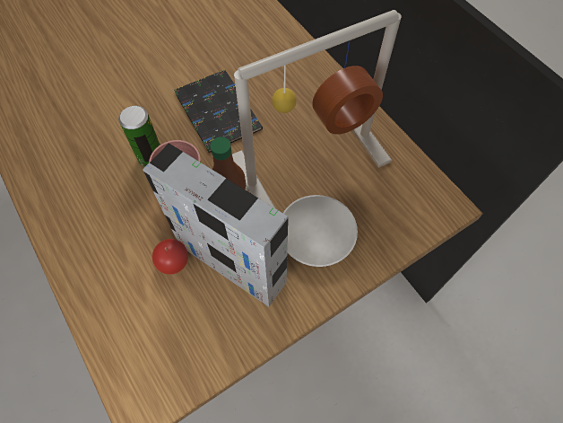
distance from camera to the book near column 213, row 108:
1006 mm
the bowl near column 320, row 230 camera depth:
878 mm
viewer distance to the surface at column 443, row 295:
1715 mm
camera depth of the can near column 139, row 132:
844 mm
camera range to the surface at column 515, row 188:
1020 mm
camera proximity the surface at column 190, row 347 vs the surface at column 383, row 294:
the surface at column 190, row 347
